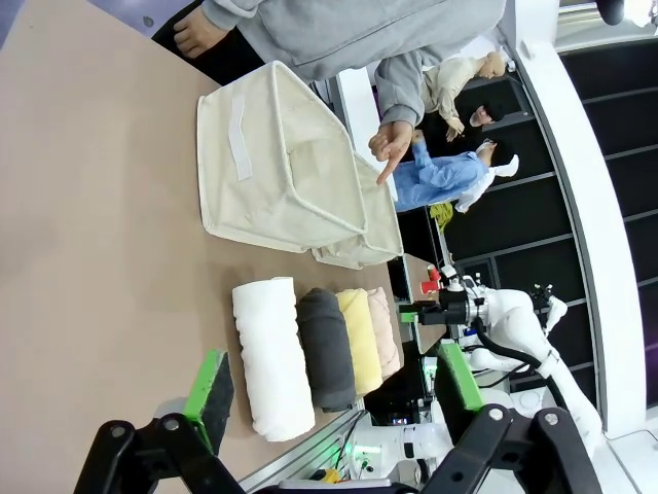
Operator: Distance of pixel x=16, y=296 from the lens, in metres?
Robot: Its depth is about 0.223 metres.
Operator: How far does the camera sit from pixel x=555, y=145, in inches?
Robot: It's about 145.7 inches away.
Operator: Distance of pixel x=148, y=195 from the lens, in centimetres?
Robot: Approximately 38.7 centimetres.
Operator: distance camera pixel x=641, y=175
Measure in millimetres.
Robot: Roughly 3230 millimetres.
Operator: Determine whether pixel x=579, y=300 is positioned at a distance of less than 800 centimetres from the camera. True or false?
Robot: True
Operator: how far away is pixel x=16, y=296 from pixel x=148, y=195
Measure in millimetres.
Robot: It comes to 198 millimetres.
